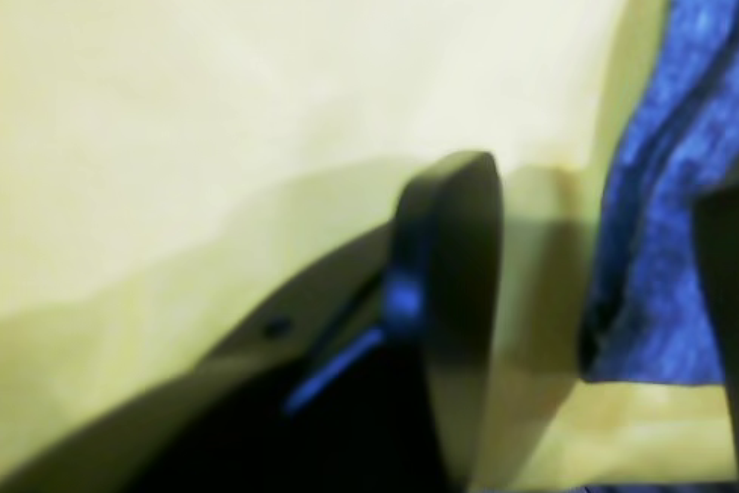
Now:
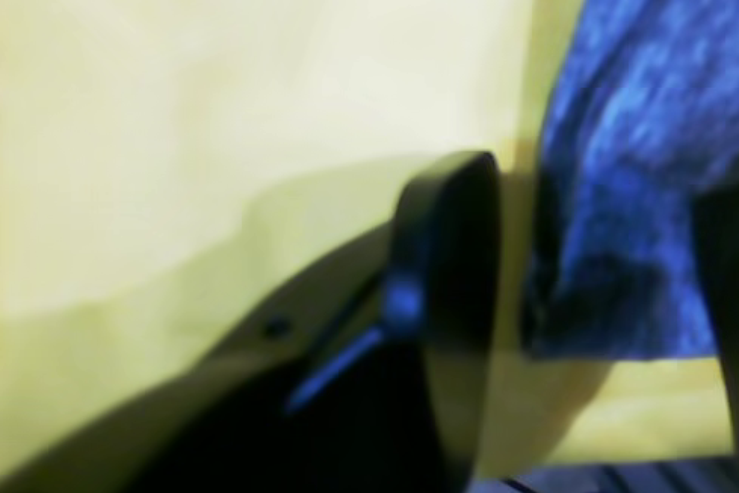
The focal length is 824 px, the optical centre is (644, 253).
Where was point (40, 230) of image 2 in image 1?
[178, 251]
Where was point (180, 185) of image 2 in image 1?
[300, 214]
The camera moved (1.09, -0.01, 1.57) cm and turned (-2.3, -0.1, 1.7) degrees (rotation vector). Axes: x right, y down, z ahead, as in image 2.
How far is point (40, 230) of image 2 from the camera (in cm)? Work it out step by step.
Match in image 1: (178, 251)
Lens distortion: small
With the camera's turn undone = (178, 251) rotated by (2.3, 0.1, -1.7) degrees = (179, 232)
Shift in x = 179 - 40 = 139 px
Pixels from centre = 179 - 644 = -465 px
Depth = (focal length * move right - pixels from centre * move ahead) / shift = (824 * 1.09 - (-465) * 1.57) / 139 = (898.16 - (-730.05)) / 139 = 1628.21 / 139 = 11.7 cm
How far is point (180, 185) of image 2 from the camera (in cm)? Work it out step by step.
Match in image 1: (300, 214)
Lens distortion: small
With the camera's turn undone = (300, 214) rotated by (2.3, 0.1, -1.7) degrees = (299, 191)
Shift in x = 299 - 180 = 119 px
Pixels from centre = 299 - 644 = -345 px
Depth = (focal length * move right - pixels from centre * move ahead) / shift = (824 * 1.09 - (-345) * 1.57) / 119 = (898.16 - (-541.65)) / 119 = 1439.81 / 119 = 12.1 cm
